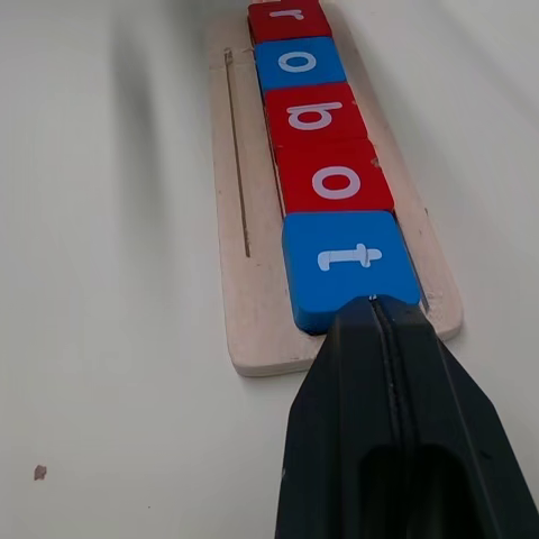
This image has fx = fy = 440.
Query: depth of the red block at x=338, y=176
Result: Approx. 5.3 inches
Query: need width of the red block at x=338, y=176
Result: Approx. 1.3 inches
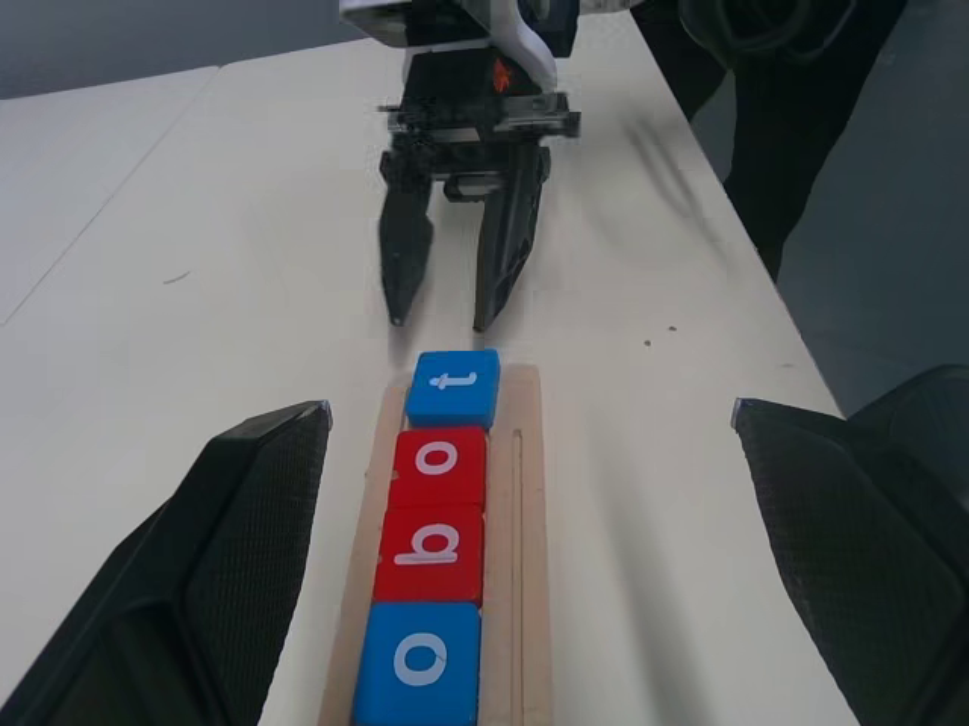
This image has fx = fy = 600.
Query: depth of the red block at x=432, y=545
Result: Approx. 6.2 inches
